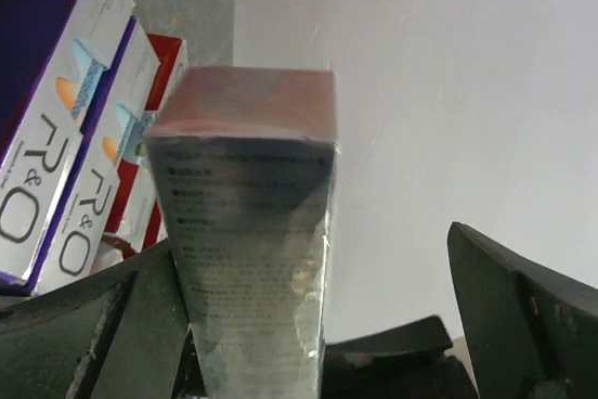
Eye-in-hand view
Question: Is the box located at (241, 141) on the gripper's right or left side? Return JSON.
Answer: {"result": "left"}

